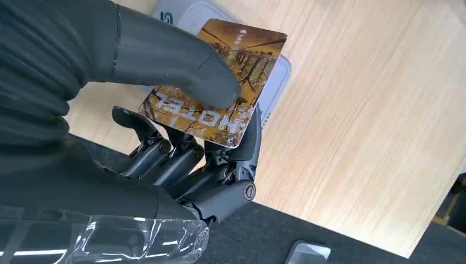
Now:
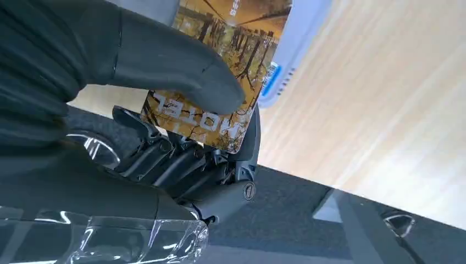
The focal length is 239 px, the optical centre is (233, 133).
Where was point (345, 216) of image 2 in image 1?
out of view
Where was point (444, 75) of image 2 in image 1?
[362, 123]
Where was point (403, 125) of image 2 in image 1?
[344, 160]
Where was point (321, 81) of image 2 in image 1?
[286, 125]
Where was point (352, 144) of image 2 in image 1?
[311, 176]
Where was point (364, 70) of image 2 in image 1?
[313, 118]
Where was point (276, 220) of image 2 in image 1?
out of view
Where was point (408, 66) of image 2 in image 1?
[339, 116]
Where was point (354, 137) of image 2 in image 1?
[312, 170]
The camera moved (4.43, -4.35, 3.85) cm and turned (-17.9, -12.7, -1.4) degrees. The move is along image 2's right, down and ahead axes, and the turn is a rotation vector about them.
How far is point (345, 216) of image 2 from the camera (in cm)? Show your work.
Same point in image 1: out of view, so can't triangulate
Estimated depth ≈ 127.7 cm
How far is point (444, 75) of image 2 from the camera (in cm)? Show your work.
Same point in image 1: (362, 123)
Lens distortion: small
With the camera's turn undone = (362, 123) rotated by (17.9, 12.7, 1.4) degrees = (456, 40)
Parallax in y = 40 − 75 = -35 px
Pixels from centre = 40 − 133 = -93 px
Depth = (focal length × move down − pixels from centre × move ahead) ÷ parallax = (239 × (-4.35) − (-93) × 3.85) ÷ (-35) = (-1039.65 − (-358.05)) ÷ (-35) = -681.6 ÷ (-35) = 19.5 cm
